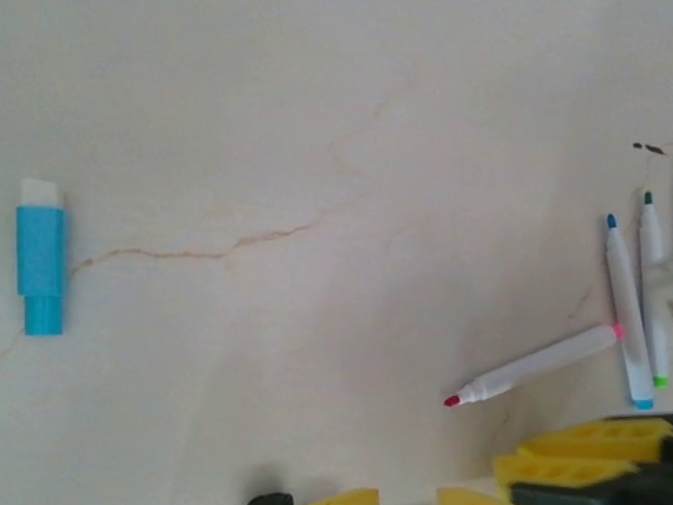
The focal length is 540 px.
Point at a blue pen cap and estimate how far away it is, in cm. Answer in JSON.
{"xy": [42, 273], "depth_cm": 14.7}
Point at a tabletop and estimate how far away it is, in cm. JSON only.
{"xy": [306, 151], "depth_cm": 18.5}
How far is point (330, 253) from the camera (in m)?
0.19
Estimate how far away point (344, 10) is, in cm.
18.9
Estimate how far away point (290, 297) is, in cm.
18.3
